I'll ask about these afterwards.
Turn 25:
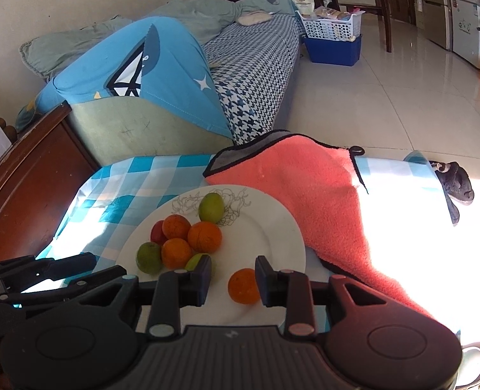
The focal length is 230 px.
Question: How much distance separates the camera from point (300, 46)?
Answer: 1353 millimeters.

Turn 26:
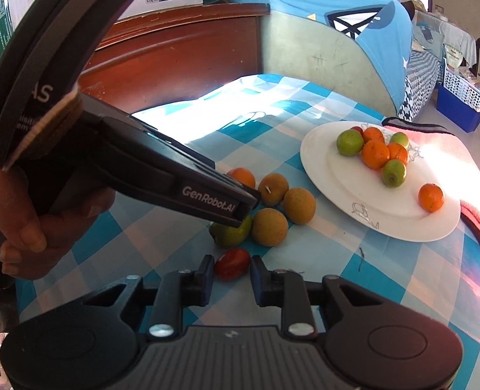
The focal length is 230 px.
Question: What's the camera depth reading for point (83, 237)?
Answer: 198 millimeters.

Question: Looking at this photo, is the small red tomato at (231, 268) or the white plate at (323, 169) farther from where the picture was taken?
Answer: The white plate.

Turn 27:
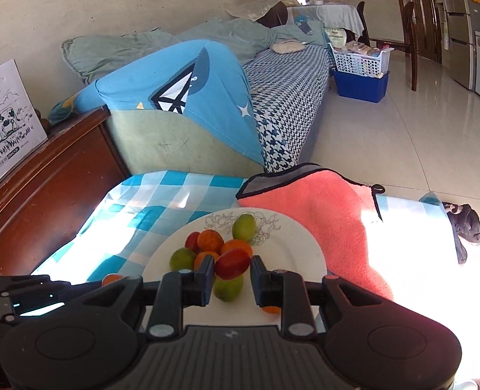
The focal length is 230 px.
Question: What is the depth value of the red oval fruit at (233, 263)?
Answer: 136 millimeters.

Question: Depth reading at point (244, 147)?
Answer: 381 millimeters.

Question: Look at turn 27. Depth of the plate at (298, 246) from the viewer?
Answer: 249 millimeters.

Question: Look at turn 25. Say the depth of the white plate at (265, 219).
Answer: 237 millimeters.

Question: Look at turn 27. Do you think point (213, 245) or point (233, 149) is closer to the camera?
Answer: Point (213, 245).

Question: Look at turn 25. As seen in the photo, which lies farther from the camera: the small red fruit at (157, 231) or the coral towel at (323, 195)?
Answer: The small red fruit.

